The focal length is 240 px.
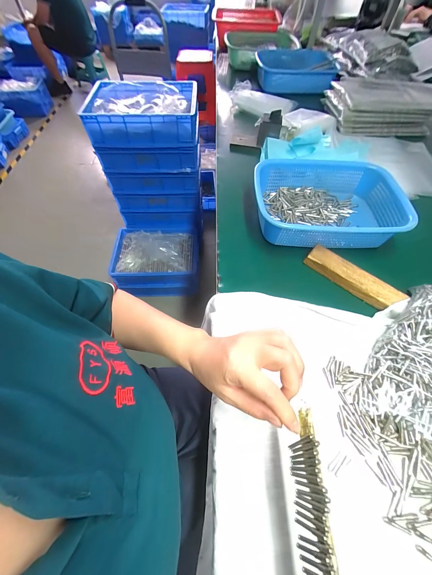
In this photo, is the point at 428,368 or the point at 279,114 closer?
the point at 428,368

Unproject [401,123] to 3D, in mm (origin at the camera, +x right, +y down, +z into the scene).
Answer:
(527, -467, 674)

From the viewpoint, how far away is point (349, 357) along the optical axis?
35.5 centimetres

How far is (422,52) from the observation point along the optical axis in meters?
0.902

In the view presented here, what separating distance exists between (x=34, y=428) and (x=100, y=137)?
3.414 feet

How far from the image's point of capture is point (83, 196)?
1712 millimetres

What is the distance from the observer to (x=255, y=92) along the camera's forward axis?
0.776 metres

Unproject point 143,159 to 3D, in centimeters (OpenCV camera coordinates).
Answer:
(-29.3, -52.0, 96.0)

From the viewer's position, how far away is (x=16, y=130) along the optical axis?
6.531 feet

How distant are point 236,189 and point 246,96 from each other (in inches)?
16.49

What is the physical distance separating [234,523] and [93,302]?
286mm

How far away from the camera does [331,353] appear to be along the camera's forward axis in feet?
1.178

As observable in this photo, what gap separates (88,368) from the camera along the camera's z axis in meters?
0.196

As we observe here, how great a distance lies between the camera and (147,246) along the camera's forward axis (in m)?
1.185

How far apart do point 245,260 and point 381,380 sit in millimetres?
292

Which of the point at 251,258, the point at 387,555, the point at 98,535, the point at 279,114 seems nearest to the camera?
the point at 98,535

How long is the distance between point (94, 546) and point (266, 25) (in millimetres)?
1436

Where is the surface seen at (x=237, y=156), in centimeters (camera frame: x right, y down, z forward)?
(5.8, -36.0, 65.0)

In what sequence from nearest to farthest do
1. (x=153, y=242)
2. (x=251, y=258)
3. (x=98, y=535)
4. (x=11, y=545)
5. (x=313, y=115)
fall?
(x=11, y=545)
(x=98, y=535)
(x=251, y=258)
(x=313, y=115)
(x=153, y=242)

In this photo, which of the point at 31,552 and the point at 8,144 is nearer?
the point at 31,552

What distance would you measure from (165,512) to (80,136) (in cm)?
285.1

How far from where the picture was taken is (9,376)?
0.510 ft

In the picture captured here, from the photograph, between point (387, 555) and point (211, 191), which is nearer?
point (387, 555)
